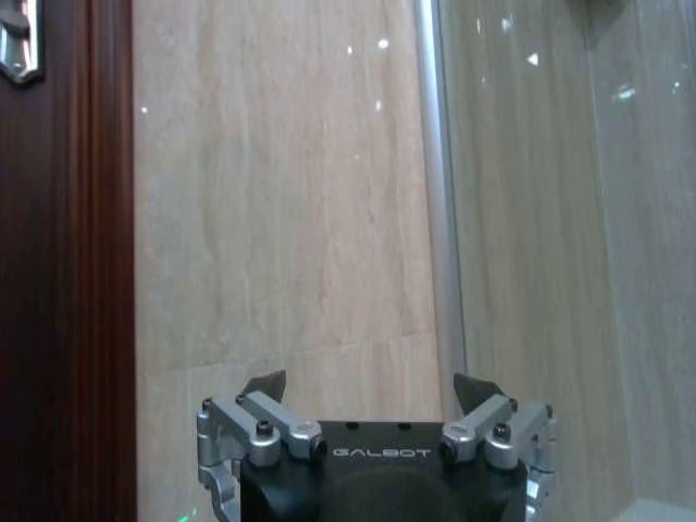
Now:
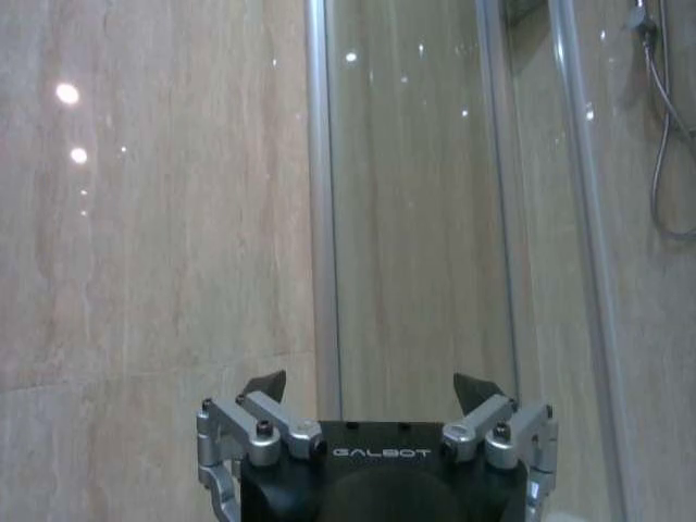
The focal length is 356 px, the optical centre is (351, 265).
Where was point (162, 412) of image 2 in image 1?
[313, 392]
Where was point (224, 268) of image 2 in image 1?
[358, 245]
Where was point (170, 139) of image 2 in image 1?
[307, 113]
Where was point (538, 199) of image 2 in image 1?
[617, 176]
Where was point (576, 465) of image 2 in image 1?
[666, 448]
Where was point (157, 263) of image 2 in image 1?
[302, 240]
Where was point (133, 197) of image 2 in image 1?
[279, 172]
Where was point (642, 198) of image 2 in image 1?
out of view
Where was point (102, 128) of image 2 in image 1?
[251, 102]
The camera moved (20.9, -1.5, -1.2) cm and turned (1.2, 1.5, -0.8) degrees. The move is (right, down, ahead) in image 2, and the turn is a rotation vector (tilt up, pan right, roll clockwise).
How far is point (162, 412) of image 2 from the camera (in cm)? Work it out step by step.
Match in image 1: (313, 392)
Lens distortion: small, but non-square pixels can throw off triangulation
Estimated depth ~ 52.4 cm
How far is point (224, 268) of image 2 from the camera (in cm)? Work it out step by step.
Match in image 1: (358, 245)
Lens distortion: small
Corrected for the turn = (358, 245) rotated by (-1.2, -1.5, 0.8) degrees = (349, 253)
Shift in x = 349 - 224 = 125 px
Pixels from centre = 349 - 351 = -2 px
Depth = (focal length * move right - pixels from centre * move ahead) / shift = (356 * 20.9 - (-2) * (-1.2)) / 125 = (7440.4 - 2.4) / 125 = 7438 / 125 = 59.5 cm
